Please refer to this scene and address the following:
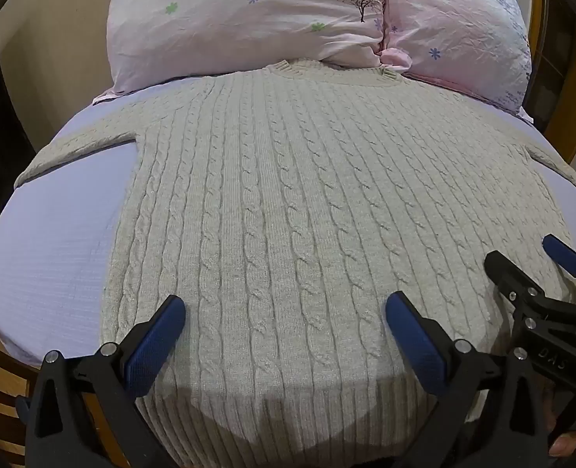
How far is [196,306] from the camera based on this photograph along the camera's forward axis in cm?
10.2

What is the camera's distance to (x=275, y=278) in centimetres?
11.2

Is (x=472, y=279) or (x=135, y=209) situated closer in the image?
(x=472, y=279)

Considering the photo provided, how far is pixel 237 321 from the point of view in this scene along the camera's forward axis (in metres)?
0.10

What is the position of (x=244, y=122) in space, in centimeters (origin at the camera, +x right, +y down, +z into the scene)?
(-4.0, -10.3, 20.3)

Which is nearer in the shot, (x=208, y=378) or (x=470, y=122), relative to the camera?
(x=208, y=378)

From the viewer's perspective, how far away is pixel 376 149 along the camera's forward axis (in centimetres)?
17.9

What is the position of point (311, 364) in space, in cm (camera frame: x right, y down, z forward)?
(1.0, 5.4, 8.9)

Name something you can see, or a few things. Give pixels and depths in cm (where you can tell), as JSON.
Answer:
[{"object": "sweater", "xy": [286, 208], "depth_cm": 13.9}, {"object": "lilac sheet", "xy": [52, 247]}]

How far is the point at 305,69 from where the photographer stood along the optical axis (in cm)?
31.1

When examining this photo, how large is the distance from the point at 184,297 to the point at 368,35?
0.47 meters

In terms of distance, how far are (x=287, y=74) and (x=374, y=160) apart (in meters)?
0.23

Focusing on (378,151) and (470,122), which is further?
(470,122)

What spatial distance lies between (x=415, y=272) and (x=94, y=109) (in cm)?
55.3

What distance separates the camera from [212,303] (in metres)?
0.10

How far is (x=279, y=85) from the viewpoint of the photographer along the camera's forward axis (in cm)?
26.8

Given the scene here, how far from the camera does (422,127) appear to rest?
0.21m
